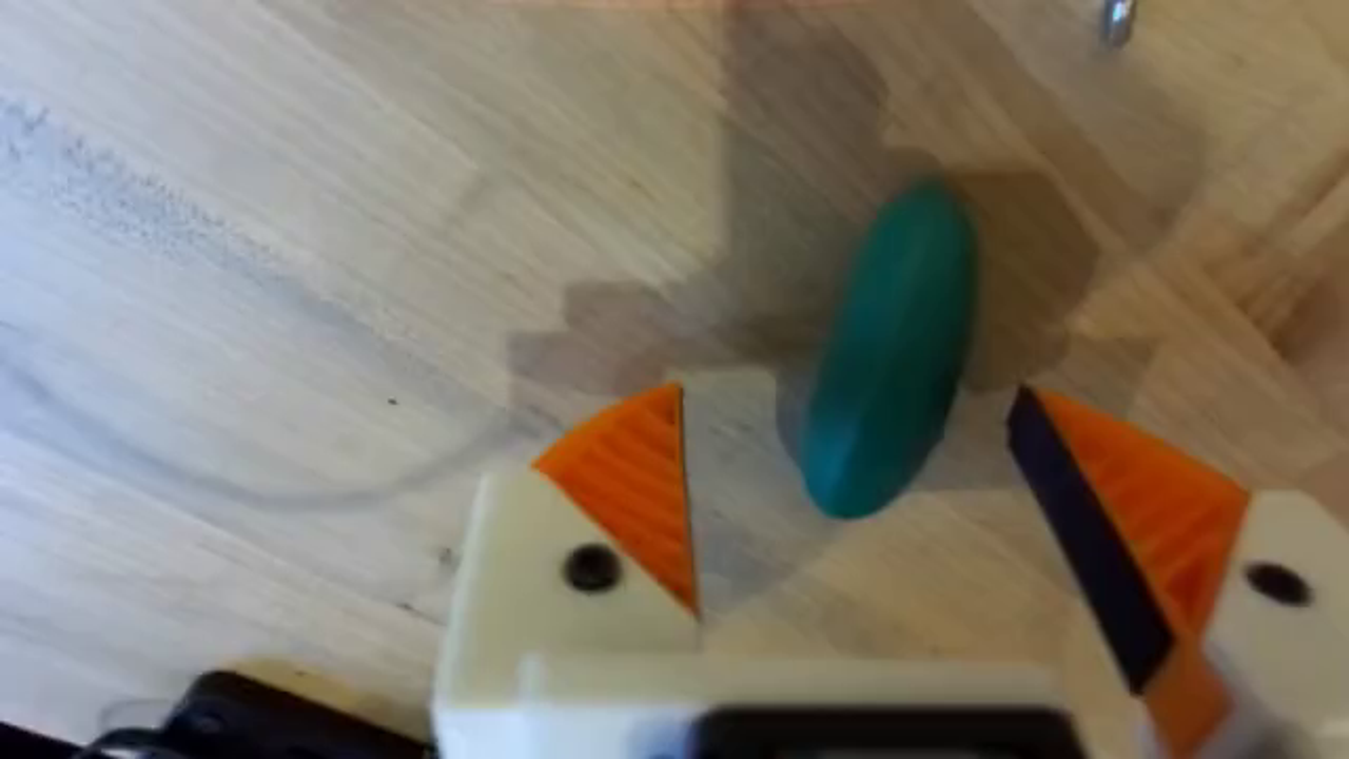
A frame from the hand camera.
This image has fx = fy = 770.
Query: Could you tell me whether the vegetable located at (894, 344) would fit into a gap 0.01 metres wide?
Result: no
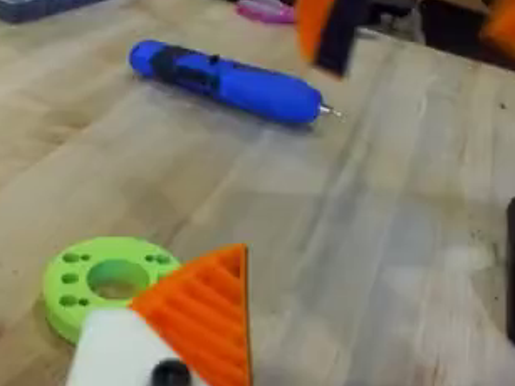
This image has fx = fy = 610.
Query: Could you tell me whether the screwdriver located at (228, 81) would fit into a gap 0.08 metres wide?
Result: yes
